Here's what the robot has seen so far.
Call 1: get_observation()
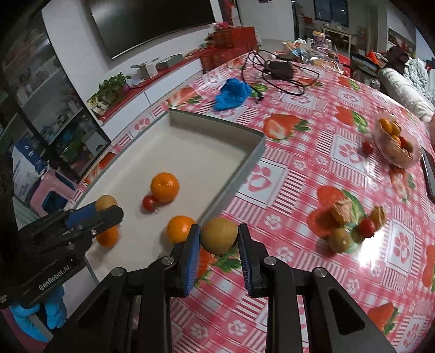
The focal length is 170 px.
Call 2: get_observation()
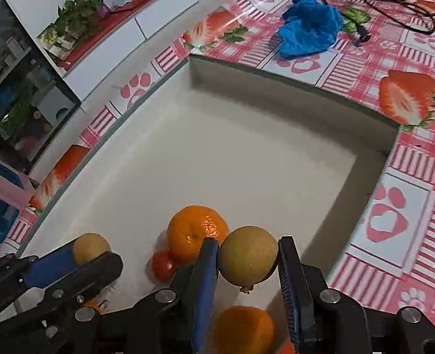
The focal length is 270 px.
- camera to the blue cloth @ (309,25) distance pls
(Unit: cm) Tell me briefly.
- Maybe 26 centimetres.
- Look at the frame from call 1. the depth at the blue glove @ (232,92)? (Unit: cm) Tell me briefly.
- Around 33 centimetres.
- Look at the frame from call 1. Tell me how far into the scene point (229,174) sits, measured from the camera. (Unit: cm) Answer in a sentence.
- It's about 22 centimetres away.
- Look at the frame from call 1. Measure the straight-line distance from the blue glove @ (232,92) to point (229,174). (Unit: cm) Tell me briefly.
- Approximately 22 centimetres.
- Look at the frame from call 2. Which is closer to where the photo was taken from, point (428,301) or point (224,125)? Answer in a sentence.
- Point (428,301) is nearer the lens.
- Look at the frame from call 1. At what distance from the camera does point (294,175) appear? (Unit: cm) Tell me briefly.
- Looks like 21 centimetres.
